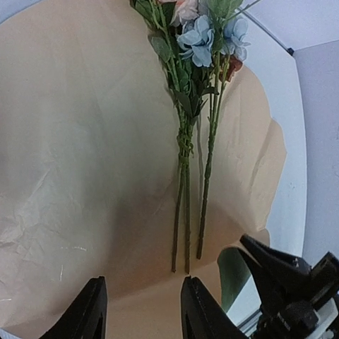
Along the tool's pointing axis, how far past the tip is the creased tan paper near (x=55, y=141)? Roughly is fine. Use a full sentence.
=> Along the gripper's pointing direction, the creased tan paper near (x=55, y=141) lies ahead of the fingertips by 6 inches.
Euclidean distance, fingertips → the flowers near (x=185, y=139)? Roughly is fine. Use a full sentence.
=> From the fingertips, the distance to the flowers near (x=185, y=139) comes to 9 inches.
What lateral and vertical jog brings the TCP onto the line toward the creased tan paper near (x=55, y=141)? Roughly is fine. Use a full sentence.
=> Lining up the fingers on the creased tan paper near (x=55, y=141) means moving them 4 inches to the left and 1 inch up.
